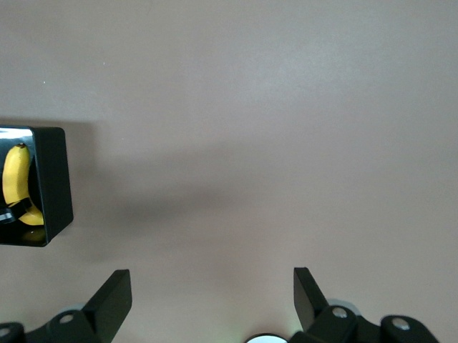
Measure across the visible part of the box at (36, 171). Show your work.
Physical span ≈ 24.3 cm
Opposite edges: (36, 127), (36, 246)
Span in the image = 246 - 127 = 119 px
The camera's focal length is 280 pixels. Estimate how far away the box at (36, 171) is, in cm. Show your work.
Depth = focal length * physical span / span in the image = 280 * 24.3 / 119 = 57.2 cm
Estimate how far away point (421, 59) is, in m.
0.519
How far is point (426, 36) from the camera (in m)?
0.509
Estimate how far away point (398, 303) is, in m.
0.650
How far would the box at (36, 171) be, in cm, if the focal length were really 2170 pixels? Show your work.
Depth = focal length * physical span / span in the image = 2170 * 24.3 / 119 = 443.1 cm
